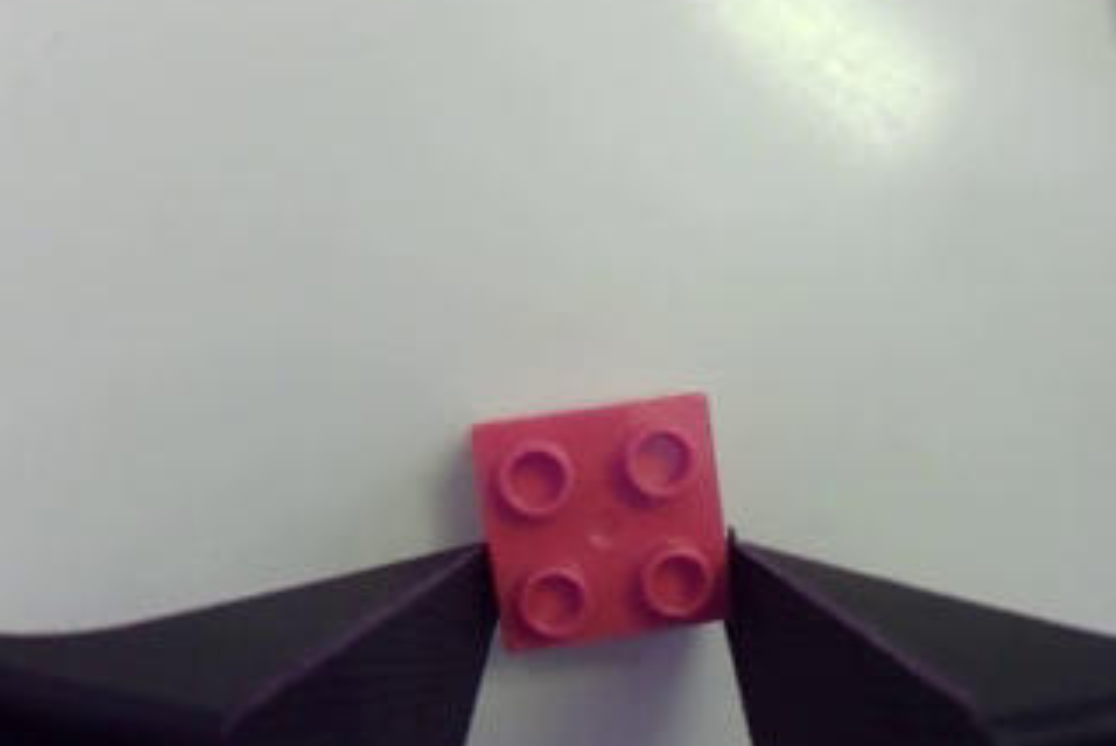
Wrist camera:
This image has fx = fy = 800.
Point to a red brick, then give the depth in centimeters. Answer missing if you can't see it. (610, 523), 10 cm
